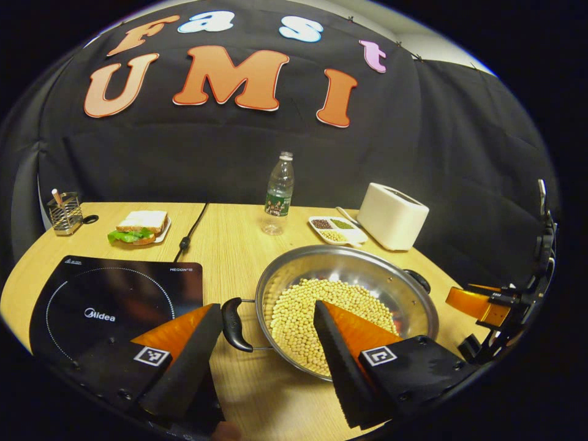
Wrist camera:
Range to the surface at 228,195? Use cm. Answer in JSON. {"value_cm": 69.3}
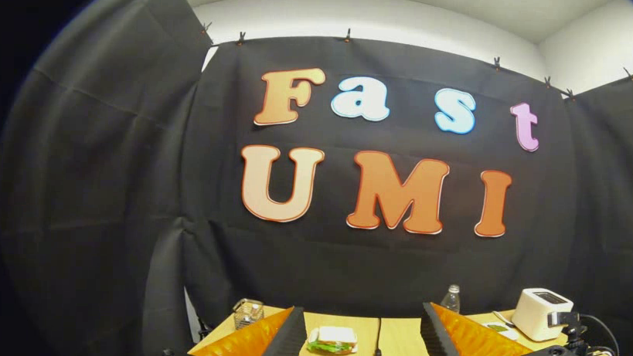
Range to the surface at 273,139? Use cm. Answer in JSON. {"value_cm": 98.3}
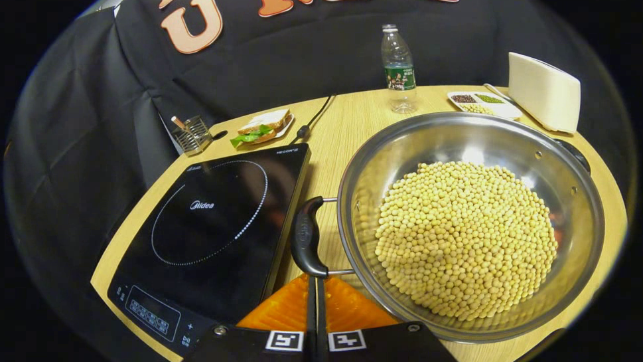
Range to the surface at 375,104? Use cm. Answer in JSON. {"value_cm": 48.8}
